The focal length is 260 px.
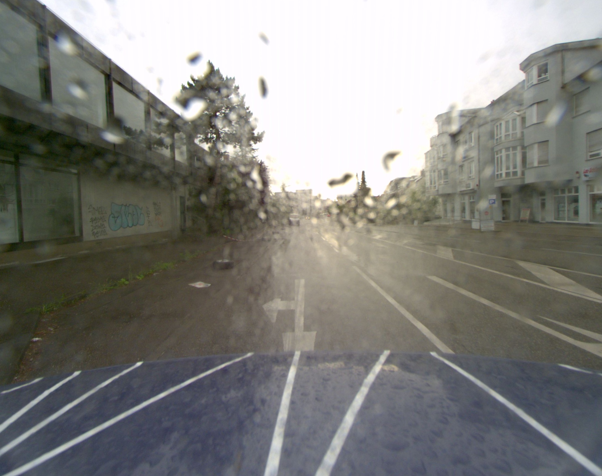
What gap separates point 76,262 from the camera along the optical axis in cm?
880

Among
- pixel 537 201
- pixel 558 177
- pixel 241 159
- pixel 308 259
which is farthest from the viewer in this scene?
pixel 241 159

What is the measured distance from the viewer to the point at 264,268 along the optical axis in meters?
8.81

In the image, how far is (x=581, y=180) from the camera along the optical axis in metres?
17.0

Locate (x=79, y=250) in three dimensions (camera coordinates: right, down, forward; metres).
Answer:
(-8.30, 0.45, 9.85)

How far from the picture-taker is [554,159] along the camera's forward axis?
17.6 m

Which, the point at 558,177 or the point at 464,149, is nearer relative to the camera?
the point at 558,177

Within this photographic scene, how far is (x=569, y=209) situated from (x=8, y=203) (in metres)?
29.6

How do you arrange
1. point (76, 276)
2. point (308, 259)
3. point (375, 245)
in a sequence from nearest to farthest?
point (76, 276) → point (308, 259) → point (375, 245)

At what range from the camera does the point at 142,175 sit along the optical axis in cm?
1223

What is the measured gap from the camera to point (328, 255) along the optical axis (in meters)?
11.1

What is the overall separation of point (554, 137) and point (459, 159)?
10532mm

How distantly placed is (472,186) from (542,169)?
6.71 meters

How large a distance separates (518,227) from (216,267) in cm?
2198

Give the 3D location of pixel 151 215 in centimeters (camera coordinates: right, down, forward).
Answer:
(-838, -131, 1462)

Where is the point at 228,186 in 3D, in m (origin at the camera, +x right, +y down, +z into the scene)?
(-5.88, -4.17, 21.06)

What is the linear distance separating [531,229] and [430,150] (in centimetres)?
1717

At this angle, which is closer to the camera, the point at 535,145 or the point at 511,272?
the point at 511,272

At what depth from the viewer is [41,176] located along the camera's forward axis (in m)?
9.99

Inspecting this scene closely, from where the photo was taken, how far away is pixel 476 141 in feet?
78.4

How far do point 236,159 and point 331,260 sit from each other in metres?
27.0

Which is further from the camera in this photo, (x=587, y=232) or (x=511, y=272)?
(x=587, y=232)

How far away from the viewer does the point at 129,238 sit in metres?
12.8
